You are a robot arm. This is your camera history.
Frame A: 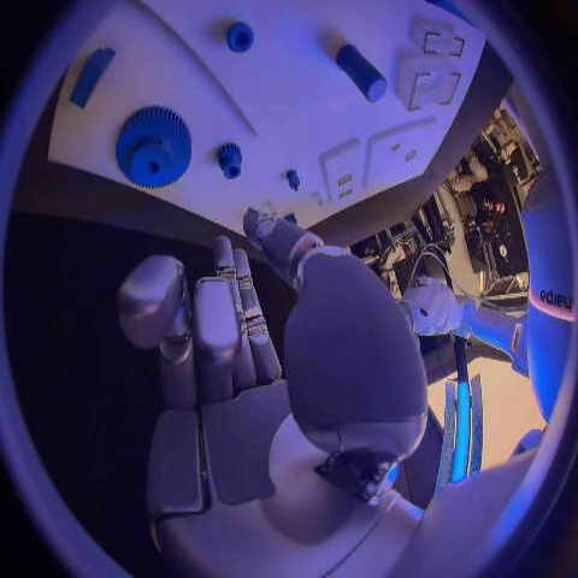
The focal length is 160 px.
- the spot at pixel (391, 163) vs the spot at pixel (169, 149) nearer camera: the spot at pixel (169, 149)
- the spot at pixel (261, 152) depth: 13.9 centimeters
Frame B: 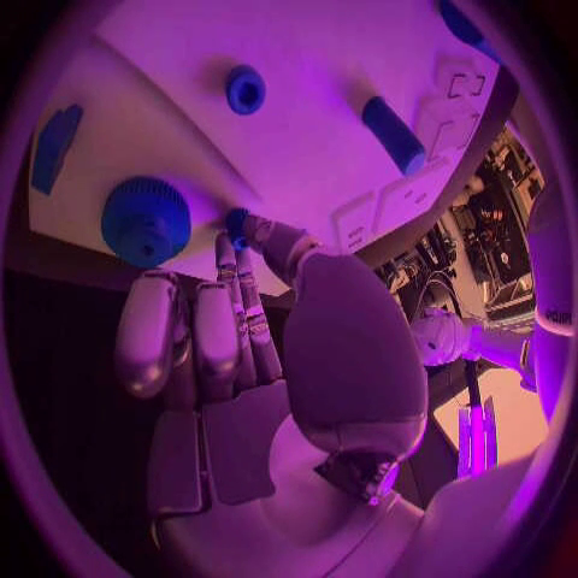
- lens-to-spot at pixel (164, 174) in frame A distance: 9.3 centimeters
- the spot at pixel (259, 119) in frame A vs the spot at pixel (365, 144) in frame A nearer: the spot at pixel (259, 119) in frame A
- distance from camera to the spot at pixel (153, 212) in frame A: 14.9 centimeters
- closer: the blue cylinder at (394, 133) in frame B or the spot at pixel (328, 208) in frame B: the blue cylinder at (394, 133) in frame B
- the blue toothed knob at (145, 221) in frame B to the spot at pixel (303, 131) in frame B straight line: 9.4 centimeters
